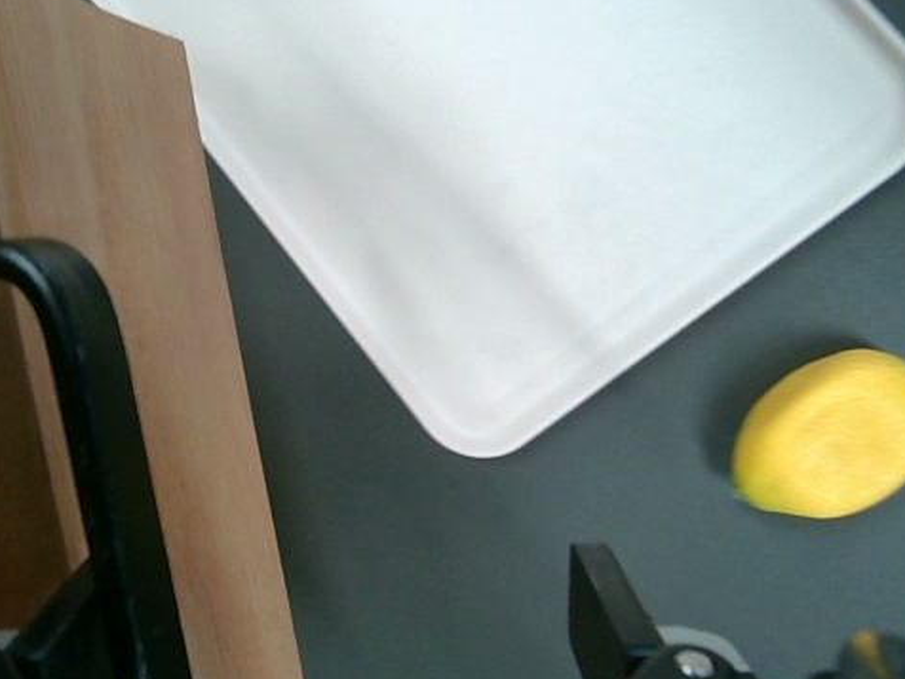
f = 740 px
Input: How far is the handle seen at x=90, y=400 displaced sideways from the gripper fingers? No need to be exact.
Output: 0.04 meters left.
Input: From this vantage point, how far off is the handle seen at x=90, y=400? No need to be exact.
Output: 0.12 meters.
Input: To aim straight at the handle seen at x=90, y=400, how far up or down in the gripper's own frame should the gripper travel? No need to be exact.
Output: 0.04 meters up.
